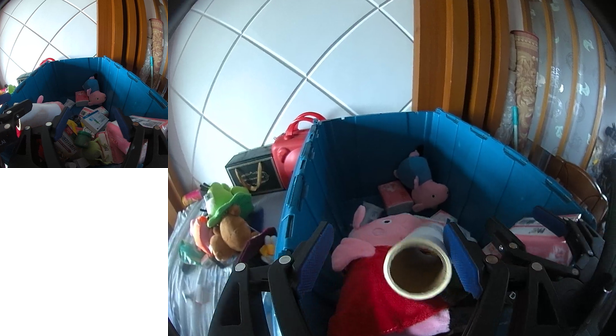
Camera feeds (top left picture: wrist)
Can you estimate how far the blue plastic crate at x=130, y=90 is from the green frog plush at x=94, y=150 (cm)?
21.7 centimetres
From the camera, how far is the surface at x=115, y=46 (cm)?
55.5 centimetres
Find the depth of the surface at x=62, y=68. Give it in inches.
20.9 inches
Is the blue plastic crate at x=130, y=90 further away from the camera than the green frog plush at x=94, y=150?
Yes
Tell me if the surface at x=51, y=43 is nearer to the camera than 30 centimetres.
No
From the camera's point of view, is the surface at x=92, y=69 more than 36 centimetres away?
Yes
